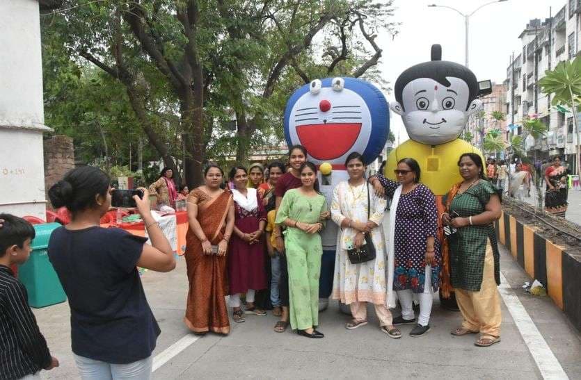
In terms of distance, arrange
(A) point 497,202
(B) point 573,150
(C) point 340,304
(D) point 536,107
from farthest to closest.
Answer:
1. (D) point 536,107
2. (B) point 573,150
3. (C) point 340,304
4. (A) point 497,202

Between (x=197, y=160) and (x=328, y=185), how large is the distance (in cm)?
713

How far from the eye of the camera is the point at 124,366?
198 centimetres

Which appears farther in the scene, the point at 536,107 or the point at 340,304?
the point at 536,107

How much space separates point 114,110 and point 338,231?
7.92 meters

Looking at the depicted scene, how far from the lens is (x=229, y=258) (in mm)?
4441

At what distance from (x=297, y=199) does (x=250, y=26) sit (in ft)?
28.8

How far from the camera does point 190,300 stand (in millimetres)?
4141

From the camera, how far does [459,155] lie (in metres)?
4.43

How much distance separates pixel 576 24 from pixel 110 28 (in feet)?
95.5

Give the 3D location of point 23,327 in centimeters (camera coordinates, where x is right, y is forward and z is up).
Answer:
(-103, 188, -53)

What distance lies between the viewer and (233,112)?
13.4 meters

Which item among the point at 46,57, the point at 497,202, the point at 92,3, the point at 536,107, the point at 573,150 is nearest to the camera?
the point at 497,202

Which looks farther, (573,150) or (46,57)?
(573,150)

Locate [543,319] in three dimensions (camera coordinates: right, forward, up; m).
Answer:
(2.24, 4.31, -1.16)

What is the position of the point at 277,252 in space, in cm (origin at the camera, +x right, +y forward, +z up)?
(-12, 441, -57)

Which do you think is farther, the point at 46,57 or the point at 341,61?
the point at 341,61

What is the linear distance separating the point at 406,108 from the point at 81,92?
8.58m

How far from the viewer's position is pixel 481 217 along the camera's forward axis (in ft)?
12.2

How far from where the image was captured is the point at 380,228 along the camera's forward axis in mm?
4125

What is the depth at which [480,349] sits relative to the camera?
12.1 feet

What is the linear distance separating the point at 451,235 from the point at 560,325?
4.21 feet

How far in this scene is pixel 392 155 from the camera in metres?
4.77
